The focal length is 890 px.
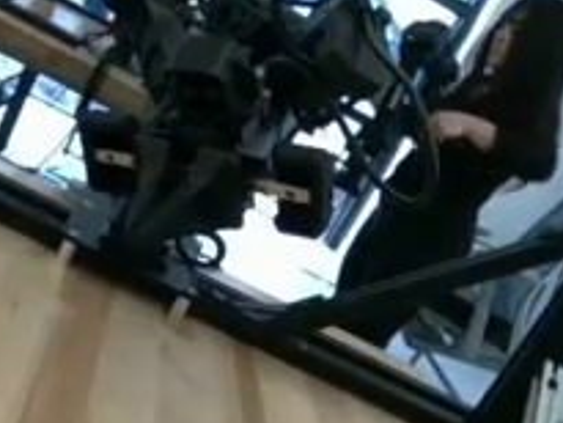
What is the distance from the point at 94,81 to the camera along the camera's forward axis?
6.255ft

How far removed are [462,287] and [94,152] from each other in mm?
345

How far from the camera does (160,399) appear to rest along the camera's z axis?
1.915ft

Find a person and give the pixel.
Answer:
[479, 122]

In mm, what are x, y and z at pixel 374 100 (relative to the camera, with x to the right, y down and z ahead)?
(64, -78, 678)

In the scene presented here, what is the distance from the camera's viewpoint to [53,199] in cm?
81.6

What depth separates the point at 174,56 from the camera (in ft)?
2.023

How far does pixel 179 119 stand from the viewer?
62.0cm

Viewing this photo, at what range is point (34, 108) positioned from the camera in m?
3.308

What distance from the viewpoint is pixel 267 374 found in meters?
0.743

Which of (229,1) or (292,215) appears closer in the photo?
(292,215)

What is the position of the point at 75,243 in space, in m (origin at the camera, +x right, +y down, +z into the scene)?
(-0.174, 0.026, 0.736)

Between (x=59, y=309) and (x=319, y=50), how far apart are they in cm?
25.8

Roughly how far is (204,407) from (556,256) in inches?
13.98

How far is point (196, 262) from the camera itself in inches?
31.88

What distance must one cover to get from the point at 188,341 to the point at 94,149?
174mm

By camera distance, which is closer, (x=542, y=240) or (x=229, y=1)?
(x=229, y=1)
